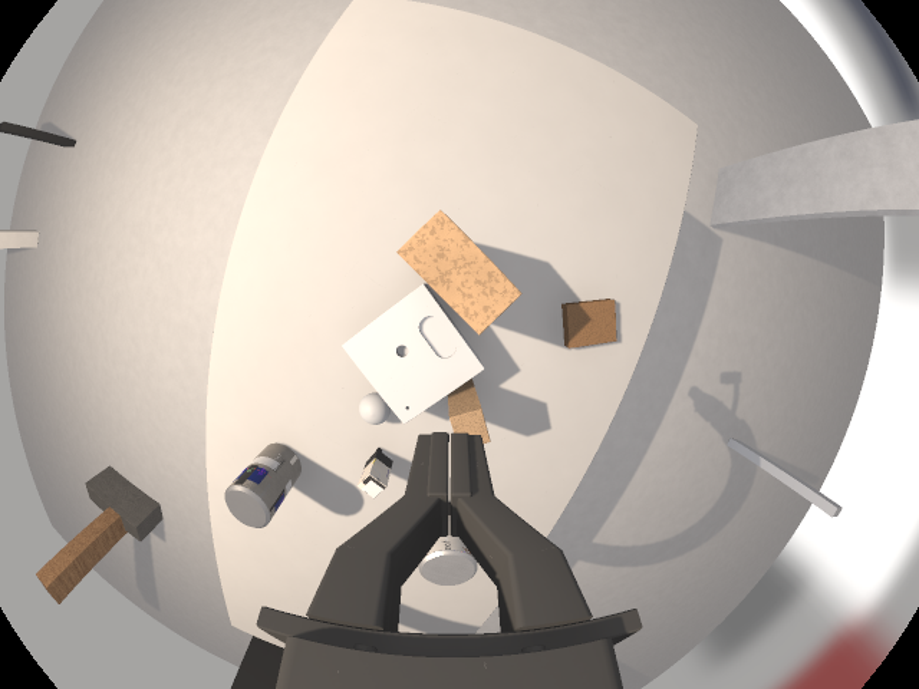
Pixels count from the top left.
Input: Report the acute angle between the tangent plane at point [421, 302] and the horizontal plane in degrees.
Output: 0
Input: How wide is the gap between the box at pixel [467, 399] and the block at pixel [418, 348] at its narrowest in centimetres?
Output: 0.5
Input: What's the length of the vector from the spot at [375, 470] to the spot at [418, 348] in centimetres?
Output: 16.3
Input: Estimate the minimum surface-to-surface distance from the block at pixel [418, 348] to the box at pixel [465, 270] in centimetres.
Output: 0.6
